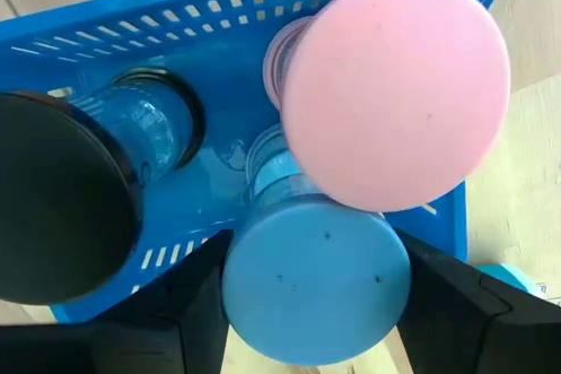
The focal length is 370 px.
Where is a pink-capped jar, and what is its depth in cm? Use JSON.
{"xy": [395, 94], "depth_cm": 6.5}
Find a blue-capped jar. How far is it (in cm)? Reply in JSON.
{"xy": [310, 281], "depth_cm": 7.8}
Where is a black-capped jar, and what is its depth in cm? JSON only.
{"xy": [18, 194], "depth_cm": 6.9}
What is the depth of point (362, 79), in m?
0.064
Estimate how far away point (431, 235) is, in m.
0.140
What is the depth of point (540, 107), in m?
0.171
